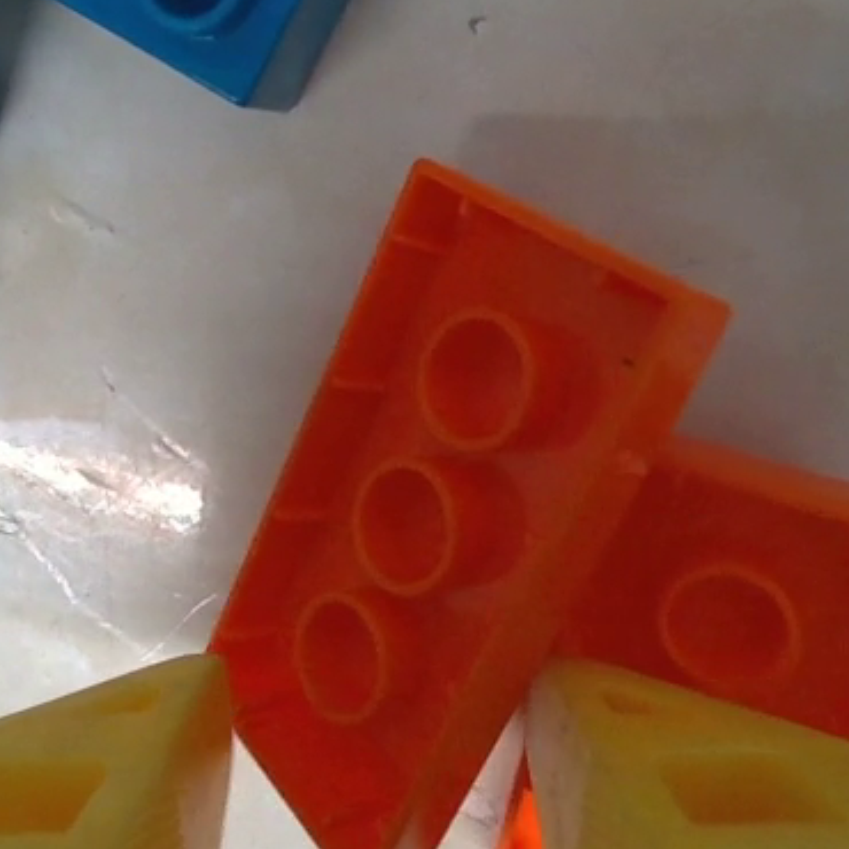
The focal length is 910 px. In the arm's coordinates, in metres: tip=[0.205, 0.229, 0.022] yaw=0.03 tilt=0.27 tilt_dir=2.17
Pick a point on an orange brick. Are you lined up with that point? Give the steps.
Orange brick: at (446, 487)
Spot straight below the gripper: (382, 699)
Gap right in the picture ≈ 0.007 m
Gap up in the picture ≈ 0.027 m
Picture right, in the arm's axes = (cos(yaw), sin(yaw)) = (cos(0.03), sin(0.03)) = (1.000, 0.030)
Picture up, in the arm's axes = (-sin(yaw), cos(yaw)) = (-0.030, 1.000)
Move = gap right × picture right + gap up × picture up = 0.007 × (1.000, 0.030) + 0.027 × (-0.030, 1.000) = (0.006, 0.027) m
Target = tip + move = (0.205, 0.229) + (0.006, 0.027) = (0.211, 0.256) m
Distance to move = √(0.006² + 0.027²) = 0.028 m
Lined up (within 0.02 m)? 0.028 ≥ 0.02, so no
